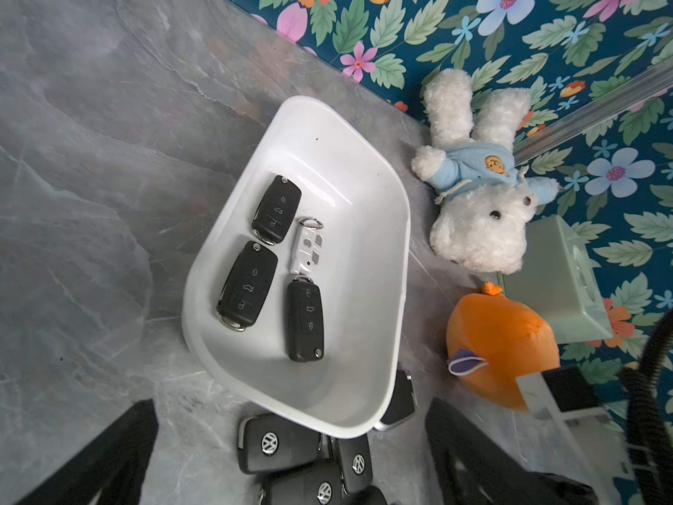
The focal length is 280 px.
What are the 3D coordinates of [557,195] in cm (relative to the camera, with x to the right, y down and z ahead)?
(49.2, -12.0, 71.6)

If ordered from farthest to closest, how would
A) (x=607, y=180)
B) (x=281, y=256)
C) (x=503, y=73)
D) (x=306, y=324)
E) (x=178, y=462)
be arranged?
(x=607, y=180)
(x=503, y=73)
(x=281, y=256)
(x=306, y=324)
(x=178, y=462)

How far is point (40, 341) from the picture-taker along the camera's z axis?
13.8 cm

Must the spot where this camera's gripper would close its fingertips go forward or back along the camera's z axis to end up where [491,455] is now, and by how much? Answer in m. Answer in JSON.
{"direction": "back", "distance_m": 0.020}

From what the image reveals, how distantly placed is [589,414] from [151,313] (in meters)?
0.32

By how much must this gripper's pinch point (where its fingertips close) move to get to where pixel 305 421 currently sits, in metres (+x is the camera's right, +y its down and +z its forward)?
(-0.005, 0.040, 0.067)

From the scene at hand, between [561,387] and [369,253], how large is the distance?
180mm

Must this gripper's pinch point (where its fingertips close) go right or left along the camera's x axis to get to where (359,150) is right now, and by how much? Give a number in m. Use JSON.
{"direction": "right", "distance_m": 0.035}

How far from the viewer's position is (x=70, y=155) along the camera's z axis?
0.17m

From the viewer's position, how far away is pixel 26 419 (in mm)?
126

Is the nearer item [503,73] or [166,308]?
[166,308]

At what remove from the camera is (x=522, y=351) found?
314 millimetres

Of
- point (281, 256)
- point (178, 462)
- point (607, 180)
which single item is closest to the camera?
point (178, 462)

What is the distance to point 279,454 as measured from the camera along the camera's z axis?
19.3 centimetres

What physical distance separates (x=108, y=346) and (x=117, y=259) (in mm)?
54

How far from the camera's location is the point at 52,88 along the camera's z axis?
179 millimetres

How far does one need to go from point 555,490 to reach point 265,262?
26.1 centimetres

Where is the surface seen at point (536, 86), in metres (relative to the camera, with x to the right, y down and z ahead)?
(0.375, -0.296, 0.600)

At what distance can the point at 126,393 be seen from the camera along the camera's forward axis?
157 millimetres

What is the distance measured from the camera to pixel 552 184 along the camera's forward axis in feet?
1.60

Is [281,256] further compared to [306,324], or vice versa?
[281,256]

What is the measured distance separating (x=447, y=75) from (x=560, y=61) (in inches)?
9.70

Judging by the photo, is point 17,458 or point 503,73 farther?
point 503,73

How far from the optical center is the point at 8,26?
172 millimetres

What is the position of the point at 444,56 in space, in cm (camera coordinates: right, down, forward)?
(17.4, -30.4, 49.7)

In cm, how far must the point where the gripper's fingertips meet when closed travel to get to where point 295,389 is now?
14.9
